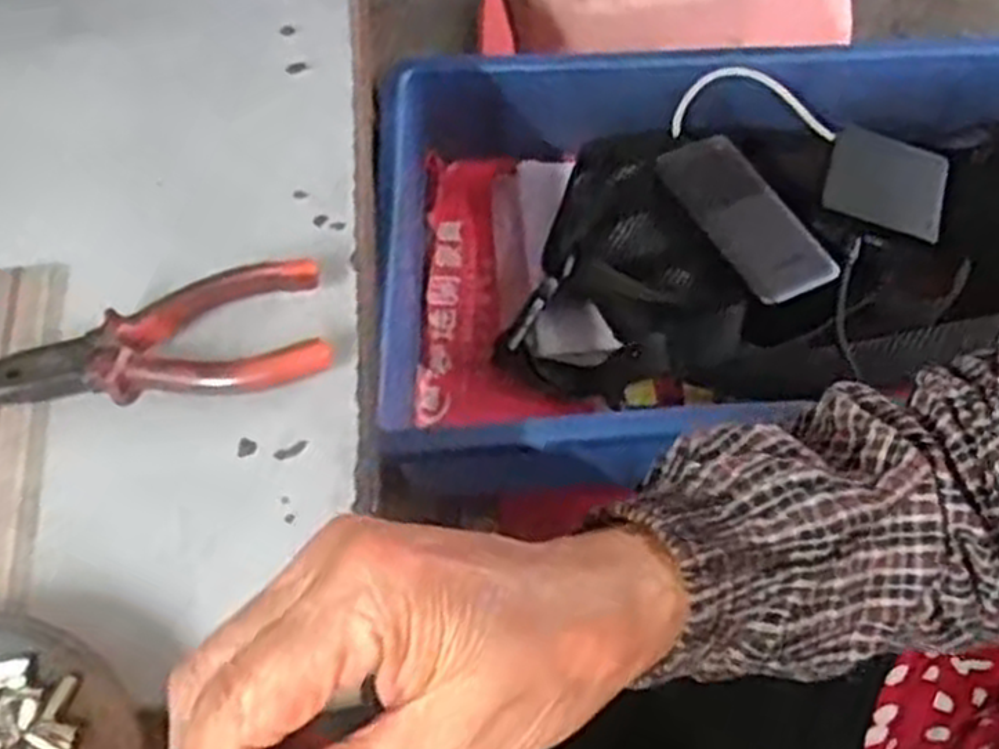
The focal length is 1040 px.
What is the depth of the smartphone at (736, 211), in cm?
61.3
